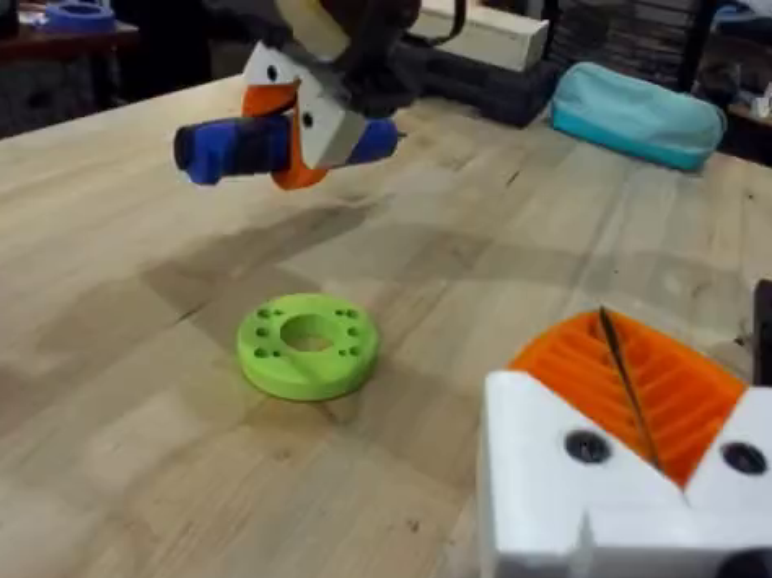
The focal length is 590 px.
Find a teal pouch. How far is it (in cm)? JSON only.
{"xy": [616, 111], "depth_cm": 81.3}
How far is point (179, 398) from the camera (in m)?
0.348
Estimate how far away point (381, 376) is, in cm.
39.1
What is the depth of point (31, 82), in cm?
213.4
